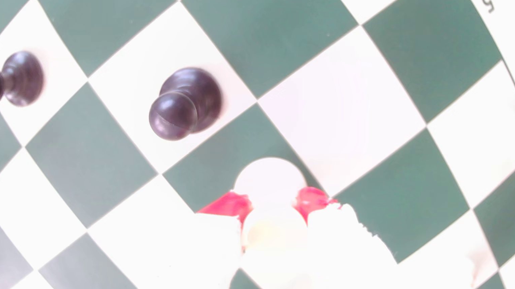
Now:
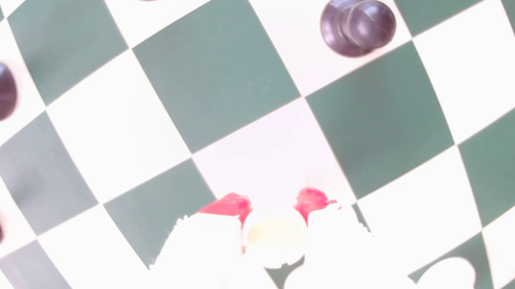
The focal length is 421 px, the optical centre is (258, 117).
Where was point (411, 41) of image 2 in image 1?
[256, 104]
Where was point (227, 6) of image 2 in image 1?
[83, 102]
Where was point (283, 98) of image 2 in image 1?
[143, 177]
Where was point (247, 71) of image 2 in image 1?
[109, 157]
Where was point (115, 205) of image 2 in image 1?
[46, 270]
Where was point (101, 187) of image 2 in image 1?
[33, 257]
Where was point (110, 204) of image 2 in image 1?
[42, 270]
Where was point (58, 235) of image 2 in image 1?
out of view
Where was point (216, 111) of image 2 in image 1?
[94, 193]
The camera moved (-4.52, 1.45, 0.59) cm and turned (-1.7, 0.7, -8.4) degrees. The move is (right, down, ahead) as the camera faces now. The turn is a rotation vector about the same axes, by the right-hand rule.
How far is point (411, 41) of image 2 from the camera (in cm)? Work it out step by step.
In image 1: (256, 104)
Lens distortion: too large to triangulate
Estimated depth ≈ 11.2 cm
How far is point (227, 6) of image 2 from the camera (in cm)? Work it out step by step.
In image 1: (83, 102)
Lens distortion: too large to triangulate
Estimated depth ≈ 11.2 cm
